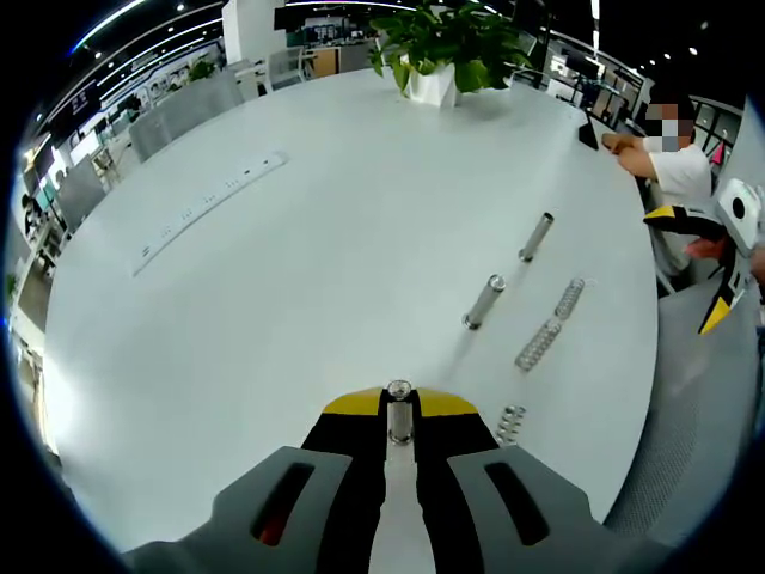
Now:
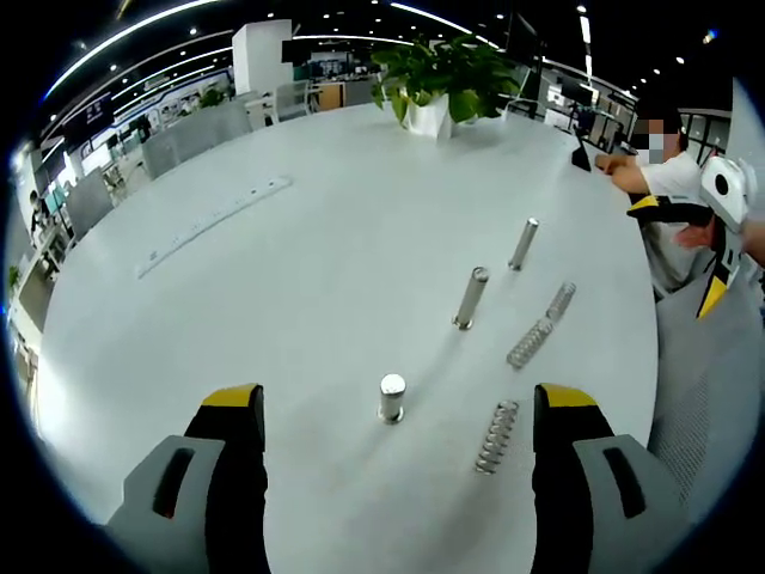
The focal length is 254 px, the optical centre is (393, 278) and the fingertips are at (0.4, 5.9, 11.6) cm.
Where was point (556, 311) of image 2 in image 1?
[564, 309]
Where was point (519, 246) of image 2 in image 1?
[531, 239]
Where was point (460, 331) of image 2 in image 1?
[470, 331]
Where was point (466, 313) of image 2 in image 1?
[478, 315]
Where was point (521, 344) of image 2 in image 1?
[530, 347]
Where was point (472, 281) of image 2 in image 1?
[487, 289]
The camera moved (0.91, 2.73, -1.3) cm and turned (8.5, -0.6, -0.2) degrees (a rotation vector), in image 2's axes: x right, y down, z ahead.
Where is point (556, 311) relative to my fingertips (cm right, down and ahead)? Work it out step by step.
In image 1: (564, 309)
Lens distortion: large, but it has little effect on this depth
With the camera's turn undone = (564, 309) rotated by (-8.5, 0.6, 0.2) degrees = (573, 349)
Disparity in y = 349 − 311 = 38 px
Pixels from centre = 349 − 278 = 71 px
Depth = (focal length × move down − pixels from centre × move ahead) / disparity = (254 × 2.73 − 71 × (-1.3)) / 38 = (693.42 − (-92.3)) / 38 = 785.72 / 38 = 20.7 cm
Right of the camera ≈ 15.7 cm
Down from the camera ≈ 3.2 cm
From the fingertips = (right, down, depth) − fingertips = (15.7, 3.2, 20.7) − (0.4, 5.9, 11.6) = (15.3, -2.7, 9.1) cm
Between the fingers? no
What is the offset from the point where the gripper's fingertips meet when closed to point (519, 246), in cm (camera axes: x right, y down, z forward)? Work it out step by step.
In image 1: (531, 239)
Lens distortion: large, but it has little effect on this depth
With the camera's turn undone = (531, 239) rotated by (-8.5, 0.6, 0.2) degrees = (533, 277)
Disparity in y = 277 − 246 = 31 px
Pixels from centre = 277 − 278 = -1 px
Depth = (focal length × move down − pixels from centre × move ahead) / disparity = (254 × 2.73 − (-1) × (-1.3)) / 31 = (693.42 − 1.3) / 31 = 692.12 / 31 = 22.3 cm
Right of the camera ≈ 12.2 cm
Down from the camera ≈ -3.1 cm
From the fingertips = (right, down, depth) − fingertips = (12.2, -3.1, 22.3) − (0.4, 5.9, 11.6) = (11.8, -9.0, 10.7) cm
Between the fingers? no
